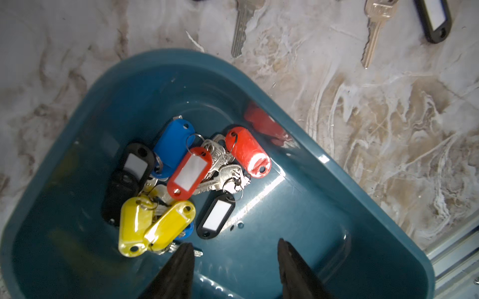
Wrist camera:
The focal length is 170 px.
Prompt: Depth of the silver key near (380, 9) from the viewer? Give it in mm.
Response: 132 millimetres

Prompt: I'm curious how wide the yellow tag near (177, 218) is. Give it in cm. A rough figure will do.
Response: 2 centimetres

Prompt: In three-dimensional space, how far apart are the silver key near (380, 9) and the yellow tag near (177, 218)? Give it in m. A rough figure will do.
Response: 0.22 metres

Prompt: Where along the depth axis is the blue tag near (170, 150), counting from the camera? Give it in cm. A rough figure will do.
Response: 13 centimetres

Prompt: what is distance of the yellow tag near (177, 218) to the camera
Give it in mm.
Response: 140 millimetres

